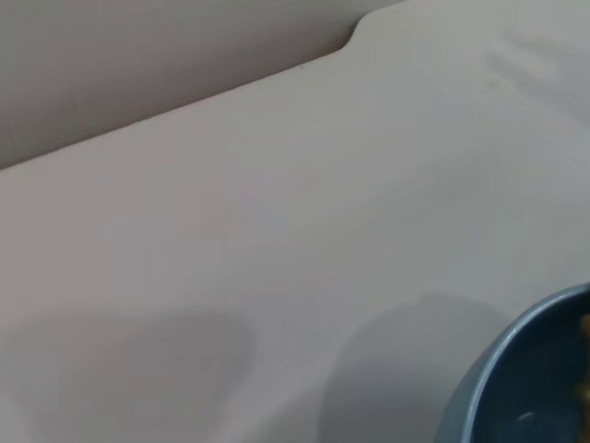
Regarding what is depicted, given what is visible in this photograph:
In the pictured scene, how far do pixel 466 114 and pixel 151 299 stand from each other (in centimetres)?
24.0

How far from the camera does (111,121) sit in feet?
1.088

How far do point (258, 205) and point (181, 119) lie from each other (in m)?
0.071

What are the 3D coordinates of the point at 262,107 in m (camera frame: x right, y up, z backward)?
(-0.016, 0.071, -0.340)

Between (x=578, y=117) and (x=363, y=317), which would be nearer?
(x=363, y=317)

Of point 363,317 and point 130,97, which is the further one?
point 130,97

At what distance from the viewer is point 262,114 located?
33.7 cm

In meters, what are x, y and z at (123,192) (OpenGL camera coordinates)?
(-0.084, 0.016, -0.287)

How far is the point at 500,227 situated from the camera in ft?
1.069

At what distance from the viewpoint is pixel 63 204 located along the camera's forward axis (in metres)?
0.277

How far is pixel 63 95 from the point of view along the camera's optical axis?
0.297m

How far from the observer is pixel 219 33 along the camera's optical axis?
0.333 metres

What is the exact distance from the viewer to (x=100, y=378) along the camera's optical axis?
0.235 m

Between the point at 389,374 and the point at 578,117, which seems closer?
the point at 389,374

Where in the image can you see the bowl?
(525, 388)

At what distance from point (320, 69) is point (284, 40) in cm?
3.2

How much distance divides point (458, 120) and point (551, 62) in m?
0.117

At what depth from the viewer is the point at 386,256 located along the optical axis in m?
0.298
